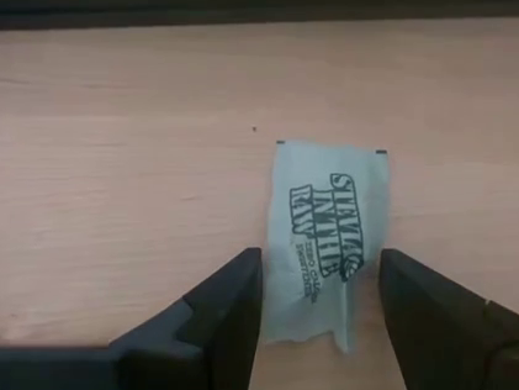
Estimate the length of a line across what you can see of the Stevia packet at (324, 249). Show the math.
Actual size ~ 5.5 cm
Edges: (315, 336), (335, 146)
Size in the image = sqrt((335 - 315)**2 + (336 - 146)**2) = 191 px
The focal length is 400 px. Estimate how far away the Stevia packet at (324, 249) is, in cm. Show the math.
Depth = focal length * actual size / size in the image = 400 * 5.5 / 191 = 11.5 cm
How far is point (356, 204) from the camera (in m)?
0.12
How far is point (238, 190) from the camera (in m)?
0.12
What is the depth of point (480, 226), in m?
0.12
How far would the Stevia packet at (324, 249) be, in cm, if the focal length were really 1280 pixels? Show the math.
Depth = focal length * actual size / size in the image = 1280 * 5.5 / 191 = 36.9 cm
